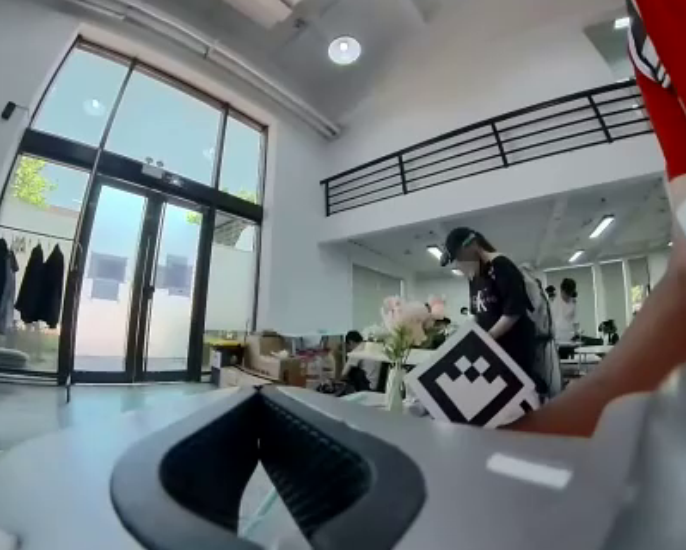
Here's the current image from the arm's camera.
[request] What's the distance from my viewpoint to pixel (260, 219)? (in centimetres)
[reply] 399.4
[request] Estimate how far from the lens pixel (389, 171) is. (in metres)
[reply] 4.343
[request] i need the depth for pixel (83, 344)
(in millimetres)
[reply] 1784
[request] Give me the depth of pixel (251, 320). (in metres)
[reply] 3.775
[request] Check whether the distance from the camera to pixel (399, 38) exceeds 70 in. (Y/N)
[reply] Y.
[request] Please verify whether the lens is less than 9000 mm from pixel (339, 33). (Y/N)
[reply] Y.
